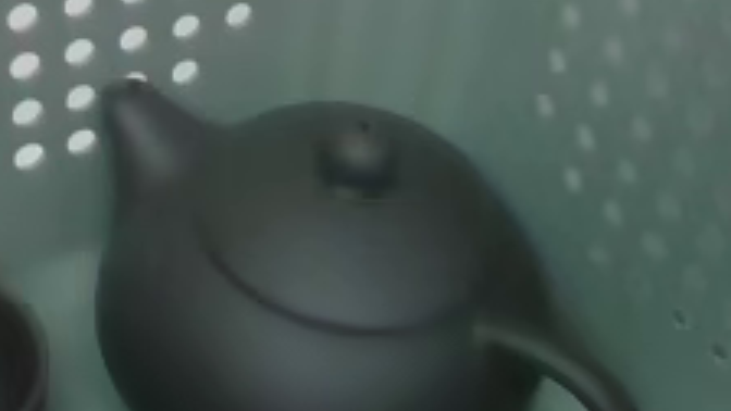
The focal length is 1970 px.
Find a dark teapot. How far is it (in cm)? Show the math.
Pixel: (324, 314)
Edges: (98, 289), (554, 316)
Apparent size = sqrt((554 - 98)^2 + (316 - 289)^2) = 457 px
Actual size: about 8.0 cm
Depth = focal length * actual size / apparent size = 1970 * 8.0 / 457 = 34.5 cm
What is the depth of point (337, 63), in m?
0.372
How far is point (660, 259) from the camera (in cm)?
35.3
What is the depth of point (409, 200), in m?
0.338
